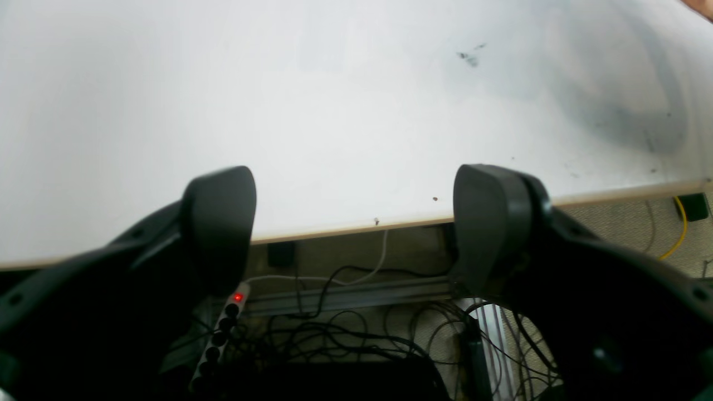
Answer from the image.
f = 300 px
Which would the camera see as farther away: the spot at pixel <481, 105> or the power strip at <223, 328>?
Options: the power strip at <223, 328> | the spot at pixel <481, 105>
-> the power strip at <223, 328>
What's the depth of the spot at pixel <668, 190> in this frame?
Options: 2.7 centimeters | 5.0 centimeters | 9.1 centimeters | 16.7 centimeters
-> 16.7 centimeters
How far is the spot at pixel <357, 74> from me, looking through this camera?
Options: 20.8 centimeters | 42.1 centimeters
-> 20.8 centimeters
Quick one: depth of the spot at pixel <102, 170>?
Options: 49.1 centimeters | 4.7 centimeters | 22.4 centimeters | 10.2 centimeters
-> 22.4 centimeters
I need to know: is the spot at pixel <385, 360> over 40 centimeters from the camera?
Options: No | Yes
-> Yes
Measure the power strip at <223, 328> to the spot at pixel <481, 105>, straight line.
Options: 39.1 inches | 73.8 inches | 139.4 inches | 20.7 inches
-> 39.1 inches
